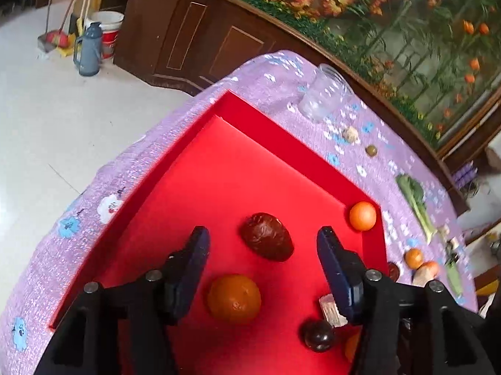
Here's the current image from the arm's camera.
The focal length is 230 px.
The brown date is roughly 1.2 inches across.
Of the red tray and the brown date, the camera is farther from the red tray.
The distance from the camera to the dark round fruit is 5.0 inches.
